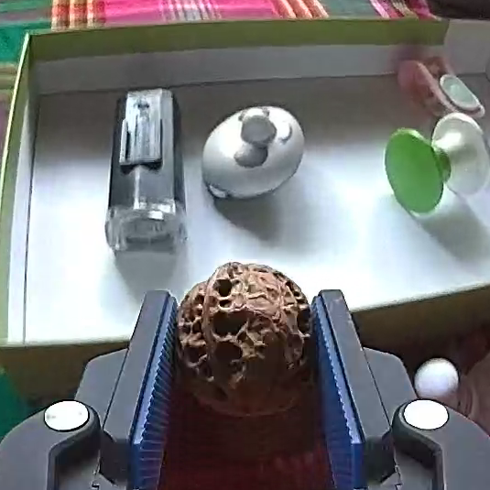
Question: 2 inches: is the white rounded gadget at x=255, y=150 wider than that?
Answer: No.

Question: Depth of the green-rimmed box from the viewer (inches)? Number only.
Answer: 7.9

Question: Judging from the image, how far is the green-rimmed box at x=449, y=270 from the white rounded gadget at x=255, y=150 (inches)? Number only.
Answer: 3.4

